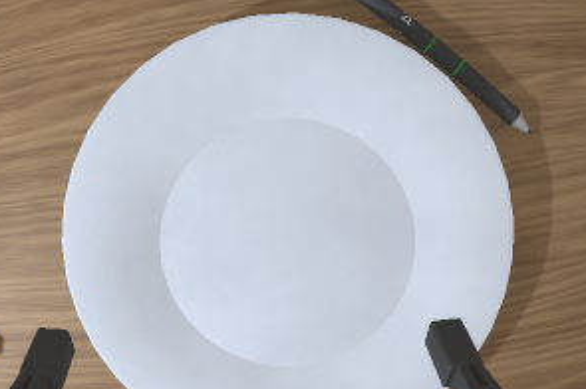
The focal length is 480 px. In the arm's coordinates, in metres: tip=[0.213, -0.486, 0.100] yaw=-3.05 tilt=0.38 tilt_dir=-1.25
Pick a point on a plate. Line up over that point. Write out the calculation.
Plate: pixel (285, 231)
Spot straight below the gripper: (269, 241)
Error right in the image ≈ 0.008 m
Error up in the image ≈ 0.005 m
Image right, in the arm's axes = (cos(yaw), sin(yaw)) = (cos(-3.05), sin(-3.05)) = (-0.996, -0.091)
Image up, in the arm's axes = (-sin(yaw), cos(yaw)) = (0.091, -0.996)
Move = error right × image right + error up × image up = 0.008 × (-0.996, -0.091) + 0.005 × (0.091, -0.996) = (-0.008, -0.006) m
Target = tip + move = (0.213, -0.486) + (-0.008, -0.006) = (0.205, -0.492) m
Length of the move = √((-0.008)² + (-0.006)²) = 0.010 m
Lined up before moving (within 0.02 m)? 0.010 < 0.02, so yes
